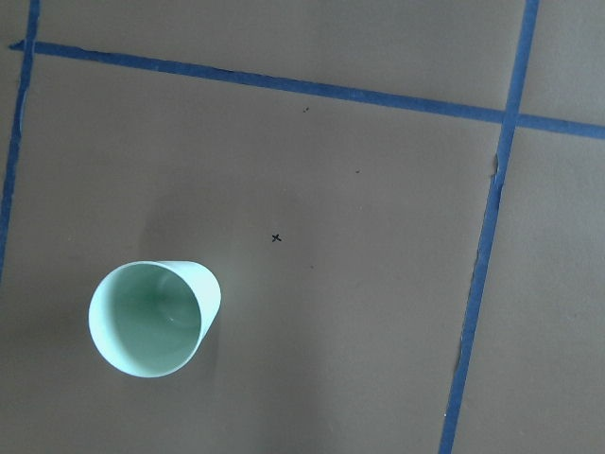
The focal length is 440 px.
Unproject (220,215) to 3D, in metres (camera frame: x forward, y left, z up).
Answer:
(0.362, 0.069, 0.009)

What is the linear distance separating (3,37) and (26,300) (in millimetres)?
226

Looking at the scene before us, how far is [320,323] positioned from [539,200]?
0.199m

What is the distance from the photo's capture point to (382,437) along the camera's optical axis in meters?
0.359

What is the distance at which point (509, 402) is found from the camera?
35.0 centimetres

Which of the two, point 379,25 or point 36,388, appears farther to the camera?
point 36,388

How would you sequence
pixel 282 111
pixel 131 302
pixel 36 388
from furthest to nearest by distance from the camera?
pixel 36 388 → pixel 282 111 → pixel 131 302

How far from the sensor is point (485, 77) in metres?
0.341

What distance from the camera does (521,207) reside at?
34.3 cm

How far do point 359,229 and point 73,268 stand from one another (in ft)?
0.805

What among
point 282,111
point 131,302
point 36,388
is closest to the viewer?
point 131,302

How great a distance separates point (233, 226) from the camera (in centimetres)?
36.2

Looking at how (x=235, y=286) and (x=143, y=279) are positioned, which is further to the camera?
(x=235, y=286)

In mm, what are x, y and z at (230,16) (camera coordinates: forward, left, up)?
(355, 60, 170)

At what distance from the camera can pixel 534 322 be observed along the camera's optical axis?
0.346m

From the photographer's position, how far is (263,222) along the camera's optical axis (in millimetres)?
360

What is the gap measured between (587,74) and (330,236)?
0.234 m

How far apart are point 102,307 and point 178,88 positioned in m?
0.184

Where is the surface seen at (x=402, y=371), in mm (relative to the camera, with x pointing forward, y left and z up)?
(356, -80, -118)

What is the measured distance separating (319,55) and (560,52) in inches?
7.32

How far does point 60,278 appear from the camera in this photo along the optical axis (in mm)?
375

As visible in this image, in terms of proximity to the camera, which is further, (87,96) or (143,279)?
(87,96)

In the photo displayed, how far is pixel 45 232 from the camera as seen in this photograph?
14.74 inches
